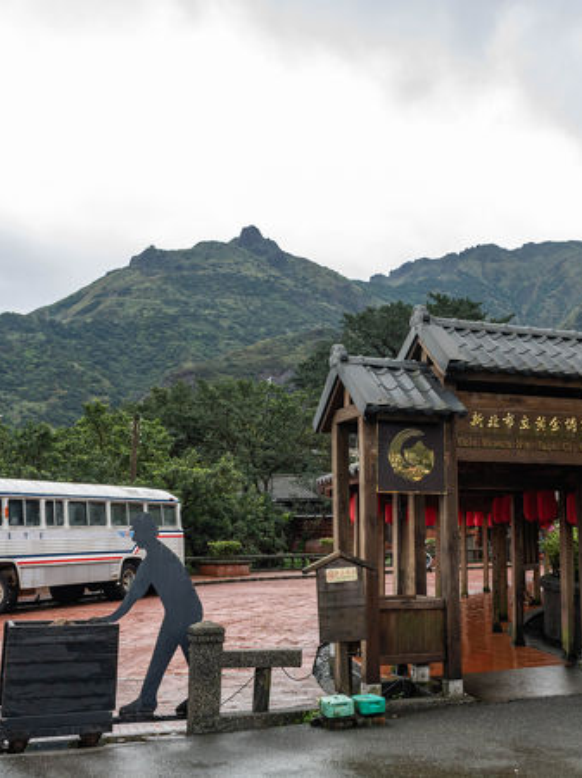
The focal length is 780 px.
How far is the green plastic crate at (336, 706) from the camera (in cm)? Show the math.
Endpoints: (318, 706), (354, 706)
Actual span: about 32.5 cm
Span in the image = 354 - 318 = 36 px
Depth = focal length * actual span / span in the image = 780 * 32.5 / 36 = 704.2 cm
